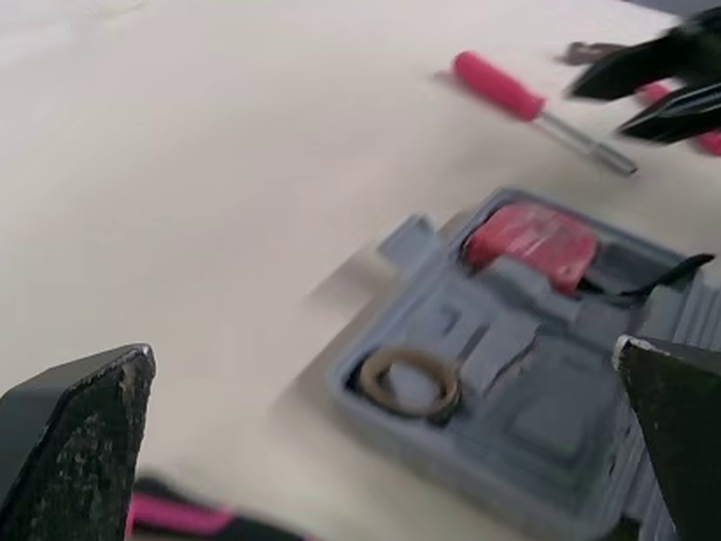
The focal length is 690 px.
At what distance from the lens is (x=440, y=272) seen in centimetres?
33.4

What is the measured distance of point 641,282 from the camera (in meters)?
0.35

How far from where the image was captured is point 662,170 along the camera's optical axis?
0.48m

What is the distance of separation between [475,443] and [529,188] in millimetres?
224

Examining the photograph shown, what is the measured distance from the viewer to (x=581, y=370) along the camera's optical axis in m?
0.29

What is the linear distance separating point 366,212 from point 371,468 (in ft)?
0.57

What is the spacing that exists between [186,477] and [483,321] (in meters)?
0.15

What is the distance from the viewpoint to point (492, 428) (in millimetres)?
262

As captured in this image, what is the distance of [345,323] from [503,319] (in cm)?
7.1

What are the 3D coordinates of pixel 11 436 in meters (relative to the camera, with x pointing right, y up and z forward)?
(-0.034, -0.016, 0.065)

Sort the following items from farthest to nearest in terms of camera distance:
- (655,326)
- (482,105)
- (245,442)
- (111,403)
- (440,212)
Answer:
1. (482,105)
2. (440,212)
3. (655,326)
4. (245,442)
5. (111,403)

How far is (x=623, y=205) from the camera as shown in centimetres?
43.3

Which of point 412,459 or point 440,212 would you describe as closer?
point 412,459

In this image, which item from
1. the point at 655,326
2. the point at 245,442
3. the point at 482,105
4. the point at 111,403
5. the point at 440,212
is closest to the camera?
the point at 111,403

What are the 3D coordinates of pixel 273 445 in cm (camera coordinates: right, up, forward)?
(-3.3, -6.6, 25.4)

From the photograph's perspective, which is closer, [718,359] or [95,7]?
[718,359]

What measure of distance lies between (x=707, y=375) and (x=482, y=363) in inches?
8.19

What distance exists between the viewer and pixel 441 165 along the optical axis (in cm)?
44.6

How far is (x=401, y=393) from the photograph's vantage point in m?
0.27

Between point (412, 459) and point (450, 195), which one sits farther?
point (450, 195)

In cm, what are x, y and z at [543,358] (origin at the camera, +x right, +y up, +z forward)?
(7.8, -3.8, 30.0)

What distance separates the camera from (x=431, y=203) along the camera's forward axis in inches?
16.02

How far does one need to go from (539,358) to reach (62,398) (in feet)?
0.83
